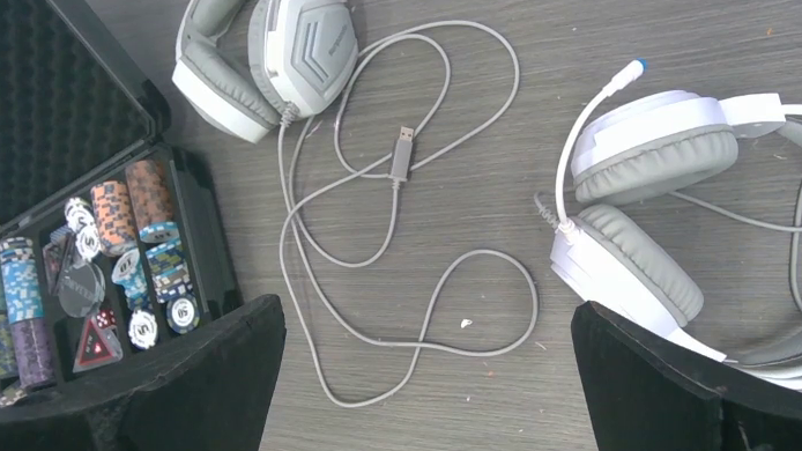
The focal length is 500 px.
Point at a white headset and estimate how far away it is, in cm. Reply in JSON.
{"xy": [290, 82], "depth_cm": 40.8}
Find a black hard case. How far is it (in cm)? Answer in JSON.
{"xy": [22, 8], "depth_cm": 45.4}
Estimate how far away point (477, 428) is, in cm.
41.7
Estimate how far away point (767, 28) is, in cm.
36.0
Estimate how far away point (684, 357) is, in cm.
9.8
